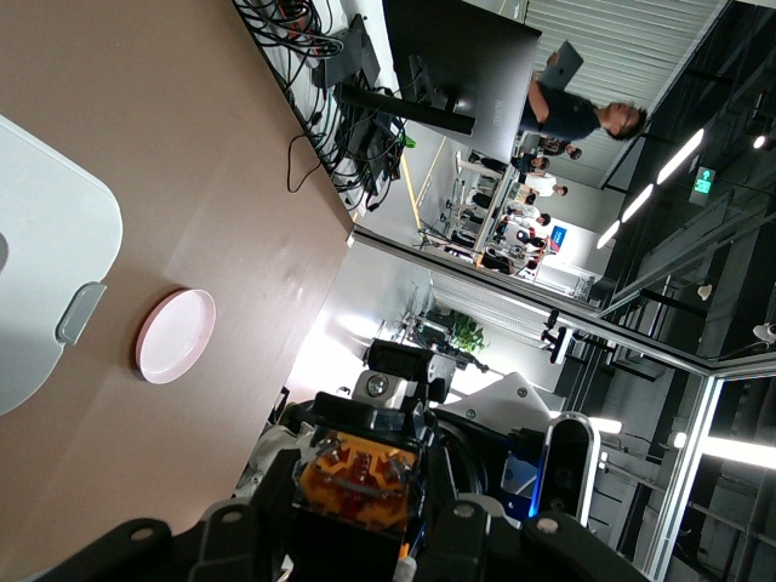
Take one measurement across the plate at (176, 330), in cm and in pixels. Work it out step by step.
True size ≈ 17.9 cm
Edges: (151, 382), (197, 290)
Apparent size = √((197 - 151)² + (382 - 290)²) = 103 px
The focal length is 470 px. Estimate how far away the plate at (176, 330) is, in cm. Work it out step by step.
Distance from the camera = focal length · true size / apparent size = 470 · 17.9 / 103 = 81.7 cm
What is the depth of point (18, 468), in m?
0.642
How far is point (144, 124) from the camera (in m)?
0.624
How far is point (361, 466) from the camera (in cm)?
15.1
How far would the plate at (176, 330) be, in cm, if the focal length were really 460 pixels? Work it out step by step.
Distance from the camera = focal length · true size / apparent size = 460 · 17.9 / 103 = 79.9 cm
